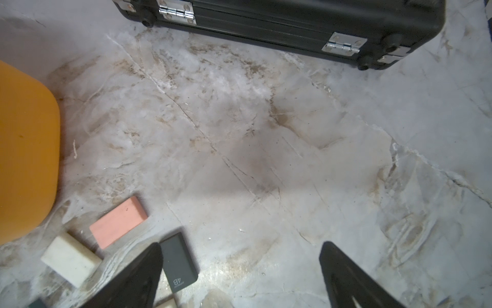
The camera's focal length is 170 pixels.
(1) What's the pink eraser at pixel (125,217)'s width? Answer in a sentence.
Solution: The real width of the pink eraser at pixel (125,217) is roughly 24 millimeters.
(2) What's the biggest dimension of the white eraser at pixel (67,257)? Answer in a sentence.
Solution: Along its longest axis, the white eraser at pixel (67,257) measures 46 millimeters.
